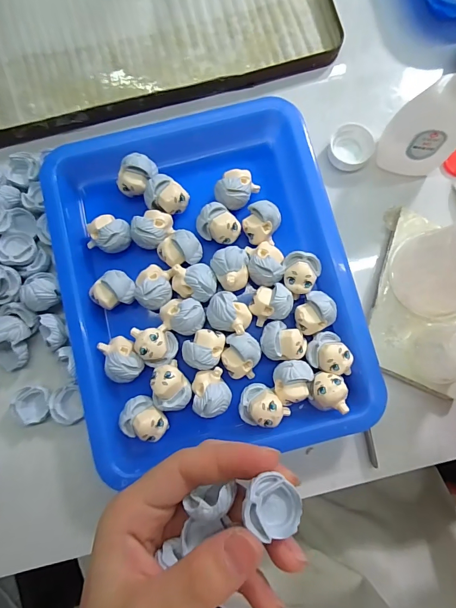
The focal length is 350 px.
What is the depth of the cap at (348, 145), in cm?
25.2
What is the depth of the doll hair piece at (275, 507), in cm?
14.2
